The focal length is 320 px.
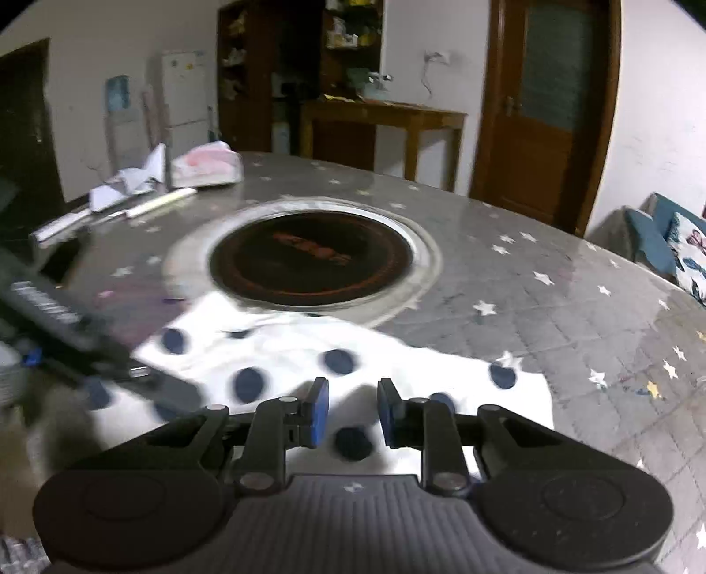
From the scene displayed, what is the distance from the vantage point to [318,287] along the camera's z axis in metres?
0.31

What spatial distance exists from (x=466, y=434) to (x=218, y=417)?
0.07m

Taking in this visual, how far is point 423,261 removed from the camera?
1.175 feet

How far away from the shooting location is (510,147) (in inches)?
76.69

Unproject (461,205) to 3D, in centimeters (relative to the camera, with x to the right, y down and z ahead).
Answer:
(18.8, -16.5, 52.3)

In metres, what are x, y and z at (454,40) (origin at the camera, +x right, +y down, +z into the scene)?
(0.686, -1.739, 1.588)

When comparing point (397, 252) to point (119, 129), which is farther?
point (119, 129)

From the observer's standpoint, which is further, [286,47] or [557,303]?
[286,47]

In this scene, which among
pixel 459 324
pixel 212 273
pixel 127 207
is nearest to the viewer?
pixel 459 324

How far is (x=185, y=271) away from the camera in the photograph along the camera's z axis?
1.067 feet

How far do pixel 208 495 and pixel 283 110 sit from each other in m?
4.18

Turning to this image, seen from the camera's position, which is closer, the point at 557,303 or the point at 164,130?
the point at 557,303

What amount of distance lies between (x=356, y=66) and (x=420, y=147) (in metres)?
0.94

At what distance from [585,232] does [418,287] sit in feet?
6.74

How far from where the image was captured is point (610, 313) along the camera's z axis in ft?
0.94

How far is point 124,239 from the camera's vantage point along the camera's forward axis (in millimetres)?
394

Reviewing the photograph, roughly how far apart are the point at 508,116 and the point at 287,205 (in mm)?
2148

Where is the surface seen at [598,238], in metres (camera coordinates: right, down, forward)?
(1.597, -0.410, 1.645)

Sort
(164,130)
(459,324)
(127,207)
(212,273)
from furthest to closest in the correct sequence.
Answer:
(164,130) > (127,207) > (212,273) > (459,324)

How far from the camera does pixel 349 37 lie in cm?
210.2

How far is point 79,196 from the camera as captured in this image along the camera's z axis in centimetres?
237.1

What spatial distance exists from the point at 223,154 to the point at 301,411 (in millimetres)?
567

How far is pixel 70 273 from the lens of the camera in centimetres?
31.6
